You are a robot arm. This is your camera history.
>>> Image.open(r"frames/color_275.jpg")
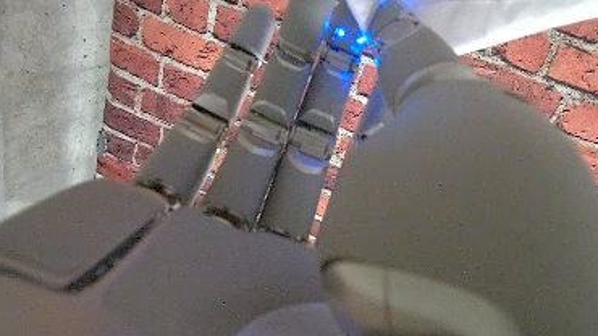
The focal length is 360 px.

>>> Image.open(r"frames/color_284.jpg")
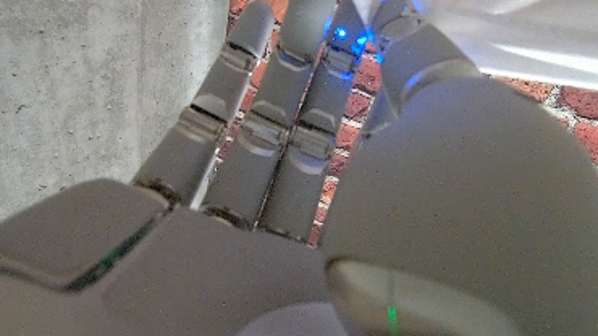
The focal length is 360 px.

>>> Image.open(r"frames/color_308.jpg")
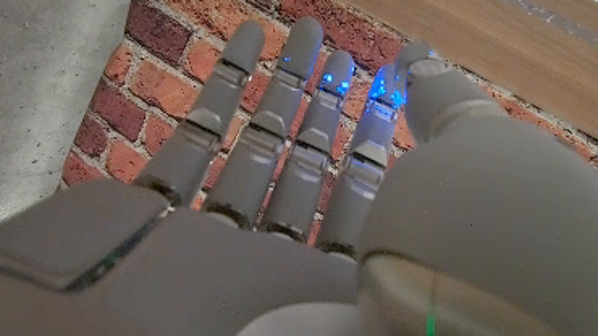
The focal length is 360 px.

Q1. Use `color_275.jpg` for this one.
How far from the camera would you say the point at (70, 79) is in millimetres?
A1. about 796 millimeters

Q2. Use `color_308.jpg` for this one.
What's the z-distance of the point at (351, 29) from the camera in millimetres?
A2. about 510 millimeters

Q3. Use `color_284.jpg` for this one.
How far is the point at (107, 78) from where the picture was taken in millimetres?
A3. about 657 millimeters

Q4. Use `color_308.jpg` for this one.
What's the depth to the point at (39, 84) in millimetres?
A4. about 611 millimeters

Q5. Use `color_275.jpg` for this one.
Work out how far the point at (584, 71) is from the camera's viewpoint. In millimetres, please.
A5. about 575 millimeters

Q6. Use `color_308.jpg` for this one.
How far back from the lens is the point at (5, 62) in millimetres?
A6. about 540 millimeters

